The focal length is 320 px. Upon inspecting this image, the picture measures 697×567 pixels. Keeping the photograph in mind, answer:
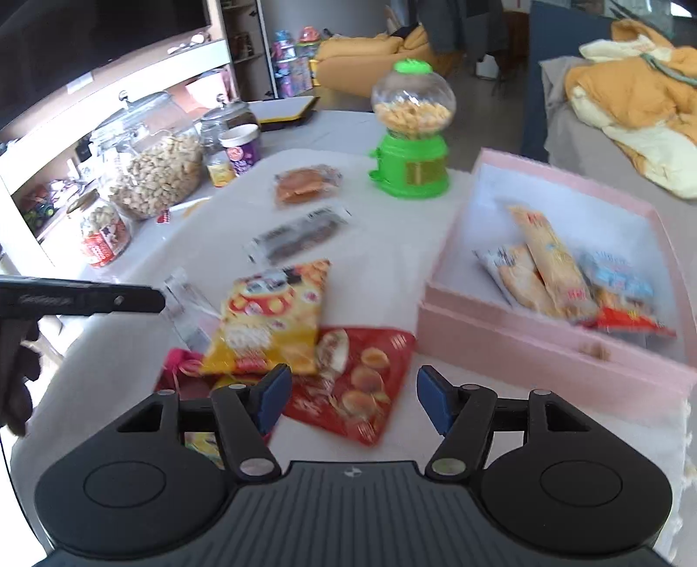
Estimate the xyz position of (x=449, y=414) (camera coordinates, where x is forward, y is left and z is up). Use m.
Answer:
(0.090, -0.029, -0.035)

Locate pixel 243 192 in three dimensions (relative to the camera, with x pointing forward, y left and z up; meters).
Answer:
(0.388, 0.142, 0.134)

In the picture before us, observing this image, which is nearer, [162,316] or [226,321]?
[226,321]

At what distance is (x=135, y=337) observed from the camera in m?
0.25

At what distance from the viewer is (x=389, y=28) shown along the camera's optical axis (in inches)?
100.17

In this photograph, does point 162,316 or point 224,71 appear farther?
point 224,71

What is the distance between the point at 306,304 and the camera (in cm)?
22.3

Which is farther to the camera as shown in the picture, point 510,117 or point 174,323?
point 510,117

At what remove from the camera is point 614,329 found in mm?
169

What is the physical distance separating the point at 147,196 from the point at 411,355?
650 millimetres

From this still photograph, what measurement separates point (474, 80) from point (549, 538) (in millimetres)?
3767

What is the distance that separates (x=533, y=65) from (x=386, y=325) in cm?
158.1

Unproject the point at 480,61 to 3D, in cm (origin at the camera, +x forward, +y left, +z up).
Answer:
(109.7, -57.0, 105.2)

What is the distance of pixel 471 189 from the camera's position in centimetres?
23.5

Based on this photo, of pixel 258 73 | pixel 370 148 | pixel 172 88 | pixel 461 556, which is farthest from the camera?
pixel 258 73

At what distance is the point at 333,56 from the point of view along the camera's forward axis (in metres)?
1.31

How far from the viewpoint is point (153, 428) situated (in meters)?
0.07

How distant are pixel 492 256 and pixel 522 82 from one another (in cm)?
311.7

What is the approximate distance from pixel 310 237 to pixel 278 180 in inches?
4.48

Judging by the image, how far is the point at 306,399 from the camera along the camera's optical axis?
0.19m

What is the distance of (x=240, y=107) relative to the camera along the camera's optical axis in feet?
2.15

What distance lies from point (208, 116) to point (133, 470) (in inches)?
31.69

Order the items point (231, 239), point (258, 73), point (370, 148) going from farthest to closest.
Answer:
point (258, 73)
point (370, 148)
point (231, 239)
